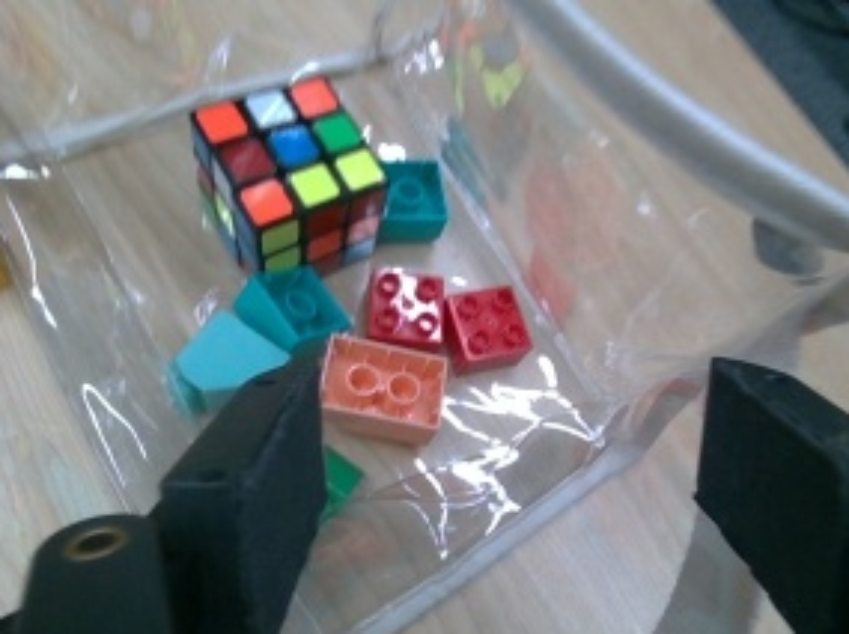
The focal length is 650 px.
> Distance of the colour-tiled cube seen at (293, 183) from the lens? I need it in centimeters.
I'd say 23.5 cm.
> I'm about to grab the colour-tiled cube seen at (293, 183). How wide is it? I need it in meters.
Roughly 0.072 m.
